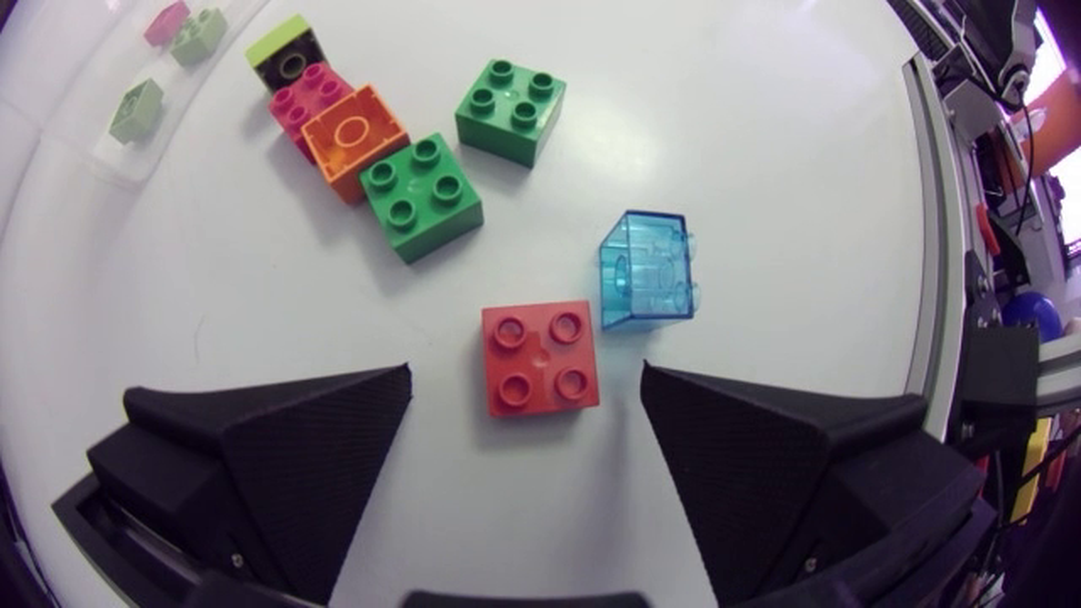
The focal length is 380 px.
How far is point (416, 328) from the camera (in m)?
0.12
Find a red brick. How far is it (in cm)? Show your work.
Position in the image: (541, 347)
Edges: (484, 363), (594, 353)
Span in the image = sqrt((594 - 484)**2 + (363 - 353)**2) = 110 px
True span ~ 3.2 cm
Depth = focal length * true span / span in the image = 380 * 3.2 / 110 = 11.1 cm
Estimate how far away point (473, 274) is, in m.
0.13
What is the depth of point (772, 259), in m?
0.14
